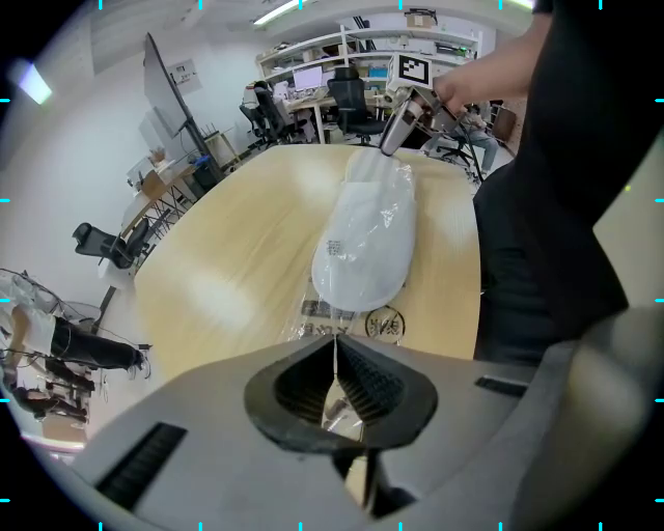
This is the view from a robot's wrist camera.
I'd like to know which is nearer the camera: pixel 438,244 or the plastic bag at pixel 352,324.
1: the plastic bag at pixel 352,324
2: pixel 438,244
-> 1
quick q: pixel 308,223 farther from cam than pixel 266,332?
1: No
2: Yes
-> 2
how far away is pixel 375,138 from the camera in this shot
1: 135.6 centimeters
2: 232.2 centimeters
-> 2
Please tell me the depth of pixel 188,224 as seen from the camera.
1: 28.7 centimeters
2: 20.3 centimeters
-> 1
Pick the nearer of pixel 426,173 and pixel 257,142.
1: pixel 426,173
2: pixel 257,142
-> 1
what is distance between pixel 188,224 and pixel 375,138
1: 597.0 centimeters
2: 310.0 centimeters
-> 2
